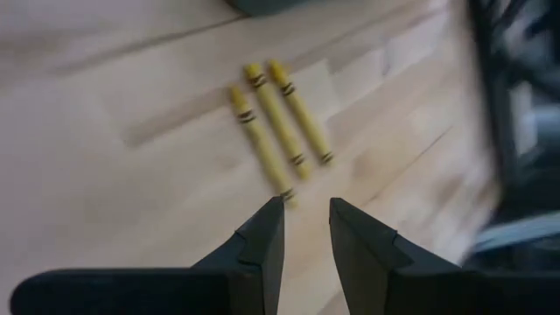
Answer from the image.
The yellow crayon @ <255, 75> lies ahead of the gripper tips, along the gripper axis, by 95 mm.
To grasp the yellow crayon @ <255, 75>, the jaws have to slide left.
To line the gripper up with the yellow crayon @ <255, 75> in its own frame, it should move 28 mm left and 44 mm up.
